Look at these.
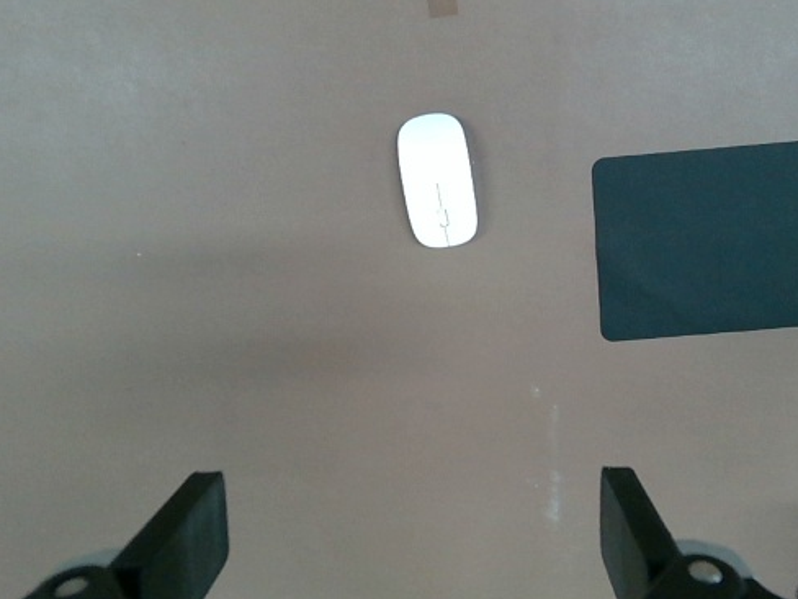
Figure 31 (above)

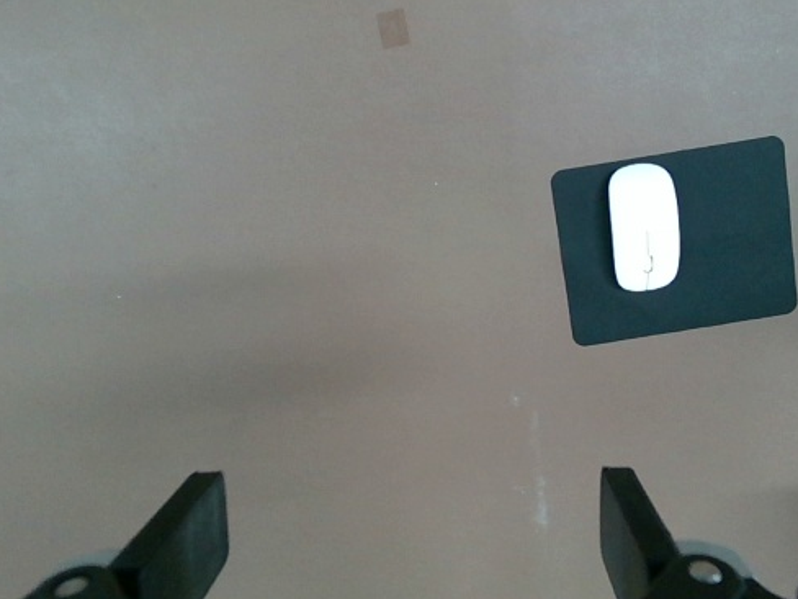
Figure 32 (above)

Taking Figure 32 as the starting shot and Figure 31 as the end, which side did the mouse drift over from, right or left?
right

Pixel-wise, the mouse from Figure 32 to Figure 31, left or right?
left

